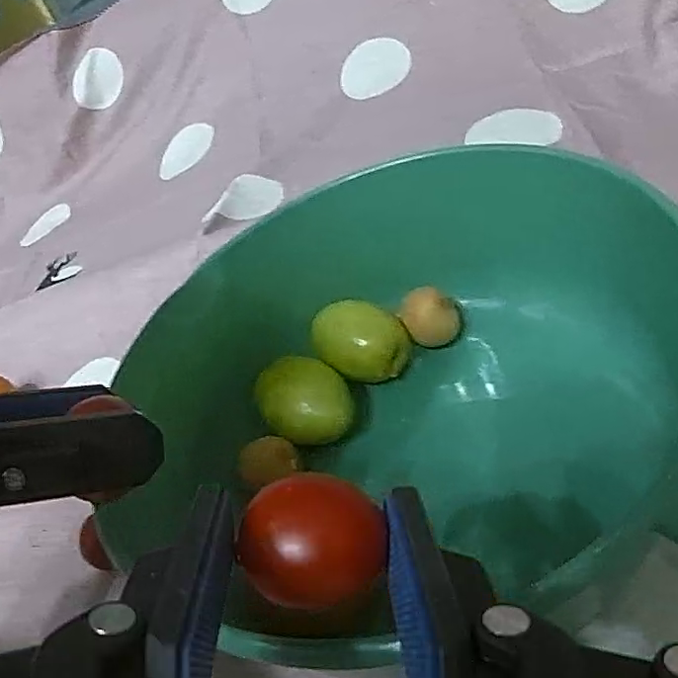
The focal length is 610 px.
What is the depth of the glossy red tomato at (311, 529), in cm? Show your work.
Actual size ≈ 2.6 cm
Edge pixels: (311, 472), (311, 611)
Apparent size = 611 - 472 = 139 px
Distance from the camera = focal length × actual size / apparent size = 610 × 2.6 / 139 = 11.4 cm
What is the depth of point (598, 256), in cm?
21.0
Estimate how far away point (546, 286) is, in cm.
24.1
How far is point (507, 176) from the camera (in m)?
0.23
